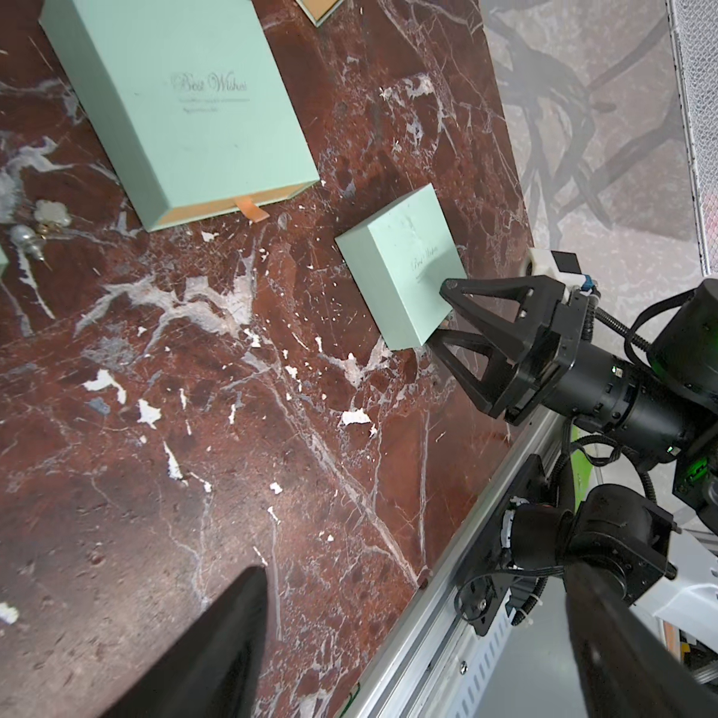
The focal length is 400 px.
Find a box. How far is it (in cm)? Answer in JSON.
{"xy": [173, 73], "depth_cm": 18.4}
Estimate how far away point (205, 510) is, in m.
0.21
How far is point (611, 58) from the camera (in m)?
0.50
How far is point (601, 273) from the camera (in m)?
0.60
